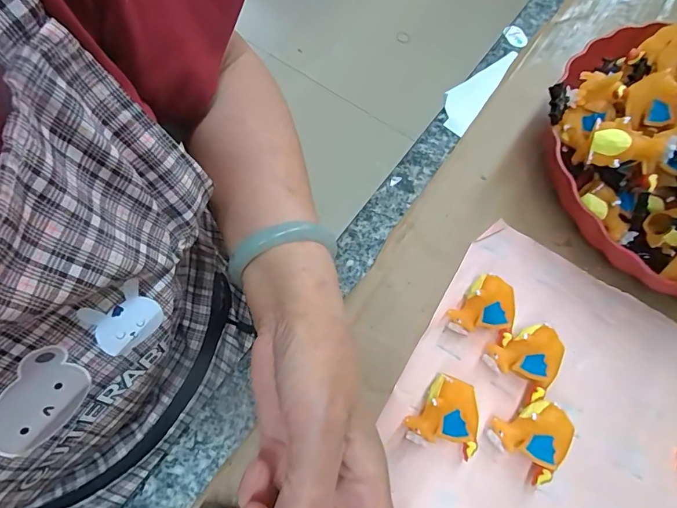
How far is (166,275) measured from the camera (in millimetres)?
213

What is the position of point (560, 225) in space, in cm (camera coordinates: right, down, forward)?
(17.4, -2.2, 31.9)

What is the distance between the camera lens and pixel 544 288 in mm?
301

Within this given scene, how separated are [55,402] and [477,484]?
0.24 m

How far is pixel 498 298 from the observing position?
10.50 inches

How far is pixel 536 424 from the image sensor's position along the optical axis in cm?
24.3

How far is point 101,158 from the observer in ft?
0.55

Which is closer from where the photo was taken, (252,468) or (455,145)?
(252,468)

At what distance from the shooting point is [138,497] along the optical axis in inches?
9.78

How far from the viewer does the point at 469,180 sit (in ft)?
1.09

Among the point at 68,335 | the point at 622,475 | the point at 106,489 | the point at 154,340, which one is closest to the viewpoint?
the point at 68,335

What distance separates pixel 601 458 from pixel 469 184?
8.28 inches

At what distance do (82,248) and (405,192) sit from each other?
237 millimetres

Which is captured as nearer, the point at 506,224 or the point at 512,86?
the point at 506,224

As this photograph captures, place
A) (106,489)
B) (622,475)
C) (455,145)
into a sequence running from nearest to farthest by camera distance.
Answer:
(622,475) < (106,489) < (455,145)

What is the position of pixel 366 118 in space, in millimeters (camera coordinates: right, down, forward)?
(87, -431, 1286)

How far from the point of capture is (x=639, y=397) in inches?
10.79

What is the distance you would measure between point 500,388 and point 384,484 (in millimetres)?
129

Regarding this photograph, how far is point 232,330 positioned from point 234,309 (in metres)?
0.02

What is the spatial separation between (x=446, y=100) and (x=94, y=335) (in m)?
0.33

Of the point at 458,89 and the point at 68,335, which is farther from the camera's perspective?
the point at 458,89

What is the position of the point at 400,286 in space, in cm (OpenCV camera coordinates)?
(4.5, 2.4, 29.7)

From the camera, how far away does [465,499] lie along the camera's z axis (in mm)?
247
